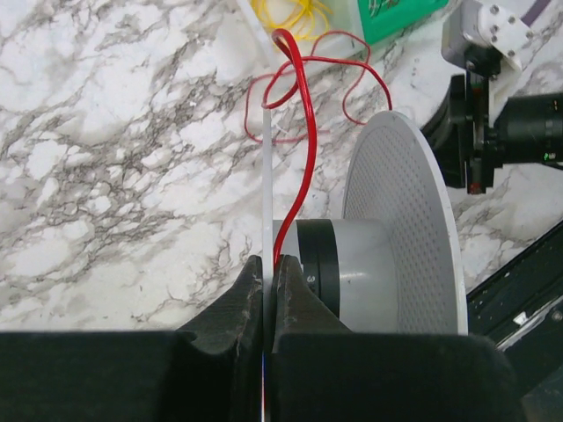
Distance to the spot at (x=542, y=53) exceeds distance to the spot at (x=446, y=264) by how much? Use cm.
My estimate is 35.6 centimetres.
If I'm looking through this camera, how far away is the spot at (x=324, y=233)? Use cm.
The depth is 19.4 centimetres.
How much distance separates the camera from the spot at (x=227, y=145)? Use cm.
It's 48.9 centimetres away.
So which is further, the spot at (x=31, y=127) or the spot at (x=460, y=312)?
The spot at (x=31, y=127) is more distant.
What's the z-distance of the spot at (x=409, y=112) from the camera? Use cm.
That's 48.6 centimetres.
